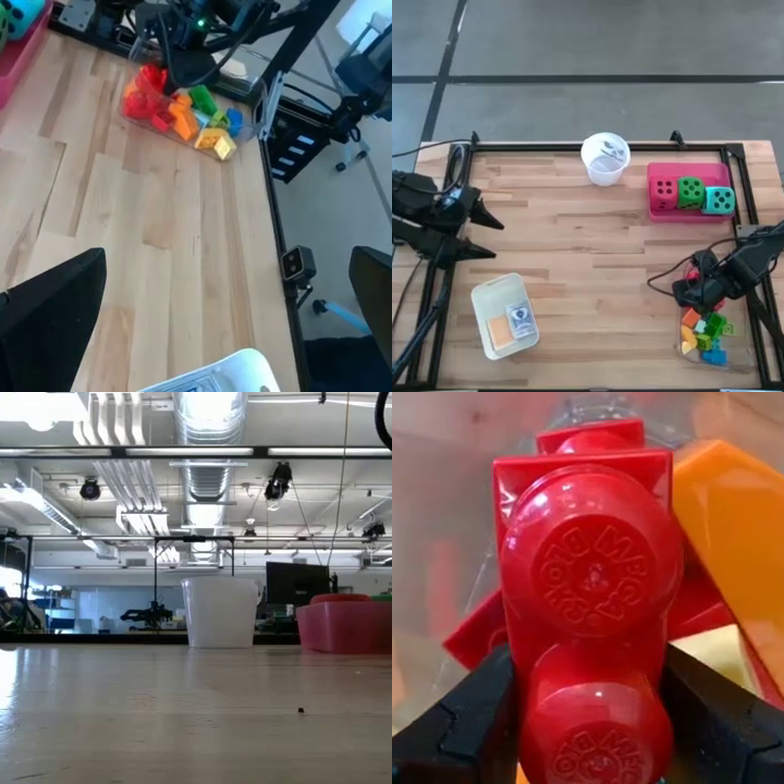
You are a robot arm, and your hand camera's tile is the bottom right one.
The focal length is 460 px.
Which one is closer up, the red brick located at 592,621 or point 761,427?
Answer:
the red brick located at 592,621
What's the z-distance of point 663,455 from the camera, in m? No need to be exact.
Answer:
0.08 meters
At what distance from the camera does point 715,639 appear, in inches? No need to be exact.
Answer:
5 inches
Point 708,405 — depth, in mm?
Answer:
151 millimeters
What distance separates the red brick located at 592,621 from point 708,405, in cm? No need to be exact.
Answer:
11 centimeters
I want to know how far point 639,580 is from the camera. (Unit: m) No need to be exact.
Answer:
0.07 meters
